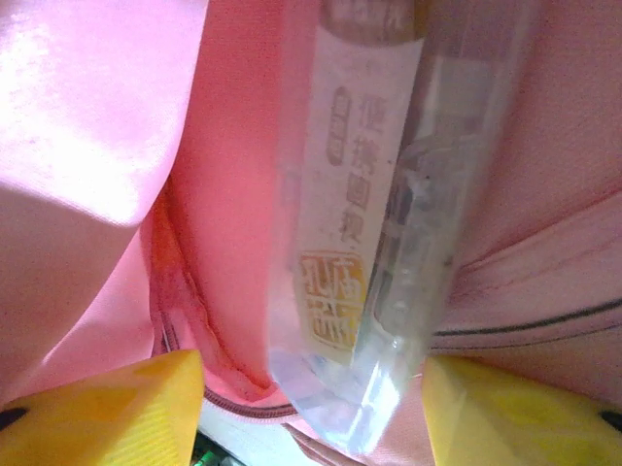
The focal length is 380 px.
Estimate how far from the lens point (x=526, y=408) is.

About 0.067 m.

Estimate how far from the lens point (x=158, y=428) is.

About 0.069 m.

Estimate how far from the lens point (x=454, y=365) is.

About 0.081 m.

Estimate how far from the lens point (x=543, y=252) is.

About 0.069 m.

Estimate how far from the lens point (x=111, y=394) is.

About 0.070 m.

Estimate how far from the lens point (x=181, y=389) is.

About 0.080 m.

